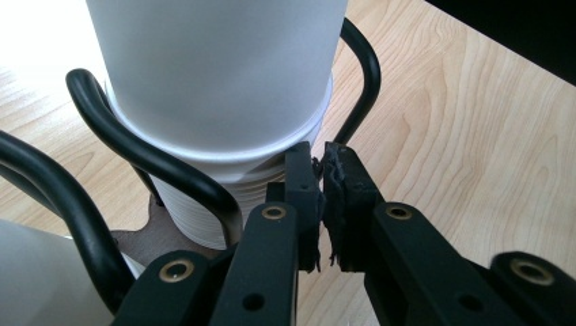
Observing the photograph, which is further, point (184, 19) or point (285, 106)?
point (285, 106)

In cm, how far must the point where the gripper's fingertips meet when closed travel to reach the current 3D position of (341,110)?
16.3

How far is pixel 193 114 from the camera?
85 mm

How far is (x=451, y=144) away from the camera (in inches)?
10.45

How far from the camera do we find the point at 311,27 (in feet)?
0.254

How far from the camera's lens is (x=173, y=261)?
61 mm

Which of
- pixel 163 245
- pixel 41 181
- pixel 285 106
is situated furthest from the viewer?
pixel 163 245

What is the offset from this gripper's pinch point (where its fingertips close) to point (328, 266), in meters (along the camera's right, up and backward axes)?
(0.016, -0.066, -0.082)

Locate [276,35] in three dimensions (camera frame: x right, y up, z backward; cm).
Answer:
(-0.3, 3.1, -7.2)

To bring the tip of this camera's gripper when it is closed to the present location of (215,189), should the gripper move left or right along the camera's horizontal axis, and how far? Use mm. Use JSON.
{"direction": "left", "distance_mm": 28}

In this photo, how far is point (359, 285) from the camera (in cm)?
19.1

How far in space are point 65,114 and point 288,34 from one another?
0.217 m

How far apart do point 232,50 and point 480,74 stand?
0.347m

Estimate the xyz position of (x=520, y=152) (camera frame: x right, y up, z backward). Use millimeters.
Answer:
(219, 10, -275)

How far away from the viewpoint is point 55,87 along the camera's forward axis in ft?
0.738

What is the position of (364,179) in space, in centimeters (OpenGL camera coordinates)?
(2.2, -0.5, -8.3)

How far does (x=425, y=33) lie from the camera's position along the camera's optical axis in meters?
0.345

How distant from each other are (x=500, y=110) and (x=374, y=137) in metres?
0.154

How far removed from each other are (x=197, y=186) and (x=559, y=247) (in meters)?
0.292

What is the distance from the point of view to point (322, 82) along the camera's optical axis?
0.095 metres

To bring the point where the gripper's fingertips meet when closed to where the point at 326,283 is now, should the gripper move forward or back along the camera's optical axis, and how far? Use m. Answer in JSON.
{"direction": "forward", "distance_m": 0.077}

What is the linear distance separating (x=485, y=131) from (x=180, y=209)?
0.287 meters

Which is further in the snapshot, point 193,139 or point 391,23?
point 391,23

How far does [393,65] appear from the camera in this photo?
0.306 metres

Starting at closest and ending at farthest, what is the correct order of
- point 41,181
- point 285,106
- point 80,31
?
point 41,181
point 285,106
point 80,31

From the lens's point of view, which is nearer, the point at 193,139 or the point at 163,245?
the point at 193,139

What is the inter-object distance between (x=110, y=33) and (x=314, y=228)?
0.237 feet
